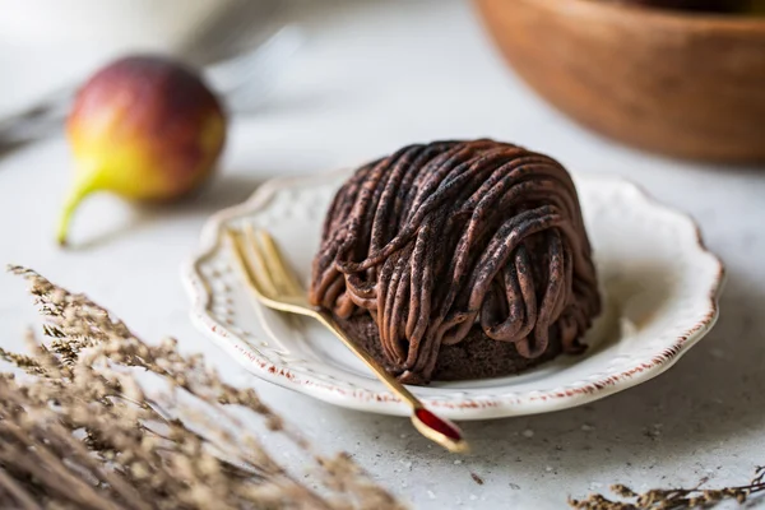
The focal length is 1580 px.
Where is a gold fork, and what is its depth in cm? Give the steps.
Position in the image: (295, 300)
Edges: (226, 231), (466, 450)
Span in pixels = √((466 − 226)² + (450 − 231)²) = 325 px
Physical span ≈ 9.9 cm
Depth = focal length × physical span / span in pixels = 1580 × 9.9 / 325 = 48.1 cm
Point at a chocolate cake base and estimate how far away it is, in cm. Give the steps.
Position in the image: (457, 355)
Edges: (339, 324), (553, 357)
Span in pixels = √((553 − 339)² + (357 − 324)²) = 217 px
Physical span ≈ 6.1 cm
Depth = focal length × physical span / span in pixels = 1580 × 6.1 / 217 = 44.4 cm
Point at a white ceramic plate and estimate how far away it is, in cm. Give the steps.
Position in the image: (612, 364)
Edges: (191, 310), (715, 306)
Span in pixels = √((715 − 191)² + (310 − 306)²) = 524 px
Physical span ≈ 15.3 cm
Depth = focal length × physical span / span in pixels = 1580 × 15.3 / 524 = 46.1 cm
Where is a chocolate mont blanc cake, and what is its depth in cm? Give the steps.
Position in the image: (458, 260)
Edges: (318, 253), (593, 268)
Span in pixels = √((593 − 318)² + (268 − 253)²) = 275 px
Physical span ≈ 7.7 cm
Depth = focal length × physical span / span in pixels = 1580 × 7.7 / 275 = 44.2 cm
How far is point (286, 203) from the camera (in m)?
0.524
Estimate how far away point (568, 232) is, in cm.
44.9
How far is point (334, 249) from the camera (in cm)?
45.2
